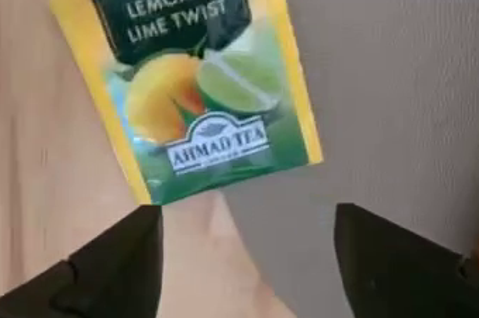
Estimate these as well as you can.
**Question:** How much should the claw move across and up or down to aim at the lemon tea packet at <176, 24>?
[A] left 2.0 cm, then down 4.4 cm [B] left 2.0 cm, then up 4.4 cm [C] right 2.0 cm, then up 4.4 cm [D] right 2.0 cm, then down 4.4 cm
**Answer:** [B] left 2.0 cm, then up 4.4 cm

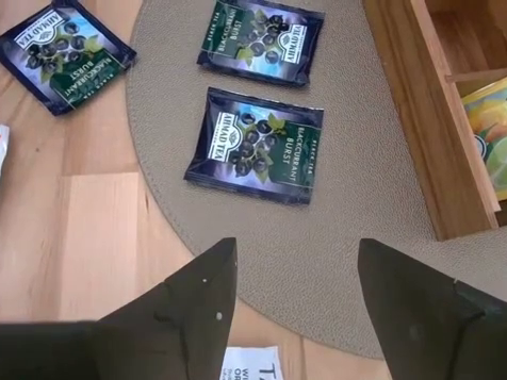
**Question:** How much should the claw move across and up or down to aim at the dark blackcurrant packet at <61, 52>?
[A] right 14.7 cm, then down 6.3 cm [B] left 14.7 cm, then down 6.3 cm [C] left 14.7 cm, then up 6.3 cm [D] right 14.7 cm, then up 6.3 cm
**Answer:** [C] left 14.7 cm, then up 6.3 cm

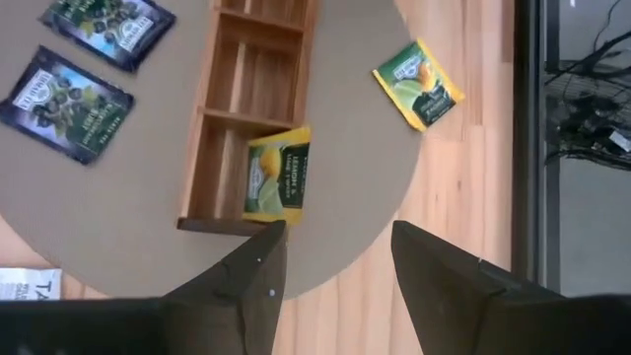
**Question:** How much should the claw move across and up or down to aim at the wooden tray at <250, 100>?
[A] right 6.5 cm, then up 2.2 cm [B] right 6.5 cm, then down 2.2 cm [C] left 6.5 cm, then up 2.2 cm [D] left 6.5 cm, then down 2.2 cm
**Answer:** [C] left 6.5 cm, then up 2.2 cm

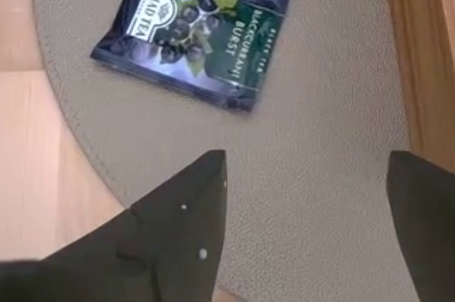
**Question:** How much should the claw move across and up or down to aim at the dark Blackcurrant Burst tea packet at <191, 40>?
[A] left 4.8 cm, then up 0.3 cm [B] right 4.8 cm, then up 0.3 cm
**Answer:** [A] left 4.8 cm, then up 0.3 cm

